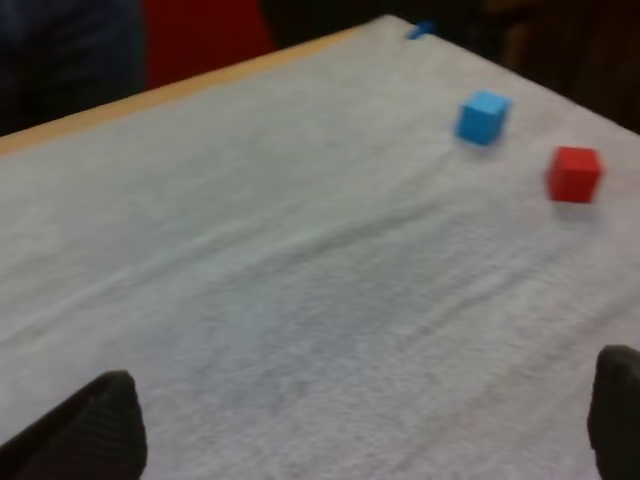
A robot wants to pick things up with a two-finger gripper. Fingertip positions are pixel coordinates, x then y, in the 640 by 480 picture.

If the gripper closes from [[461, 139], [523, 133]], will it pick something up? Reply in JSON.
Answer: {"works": false, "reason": "slips"}

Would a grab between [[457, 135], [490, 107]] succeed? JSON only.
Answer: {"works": true}

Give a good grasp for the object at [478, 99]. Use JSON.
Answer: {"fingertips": [[457, 114], [508, 133]]}

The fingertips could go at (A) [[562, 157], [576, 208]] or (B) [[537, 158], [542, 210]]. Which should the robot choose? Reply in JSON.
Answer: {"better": "A", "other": "slips"}

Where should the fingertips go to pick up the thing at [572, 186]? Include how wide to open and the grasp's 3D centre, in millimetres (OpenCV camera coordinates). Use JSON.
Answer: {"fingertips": [[538, 179], [602, 182]], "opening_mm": 59, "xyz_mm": [225, -66, 580]}

